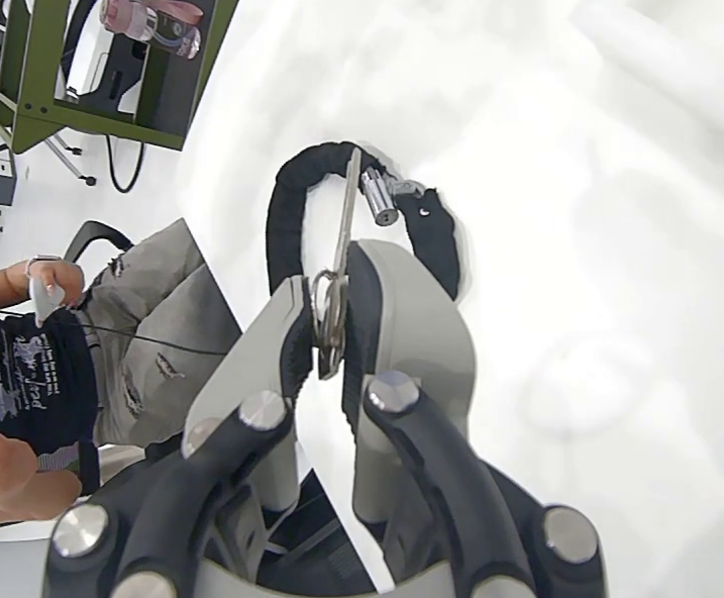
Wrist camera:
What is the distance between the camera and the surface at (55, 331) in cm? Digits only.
87.4
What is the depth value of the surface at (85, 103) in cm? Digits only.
206.7
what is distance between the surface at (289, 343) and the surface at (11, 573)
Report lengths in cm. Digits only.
44.8
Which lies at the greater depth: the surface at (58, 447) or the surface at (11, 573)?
surface at (58, 447)
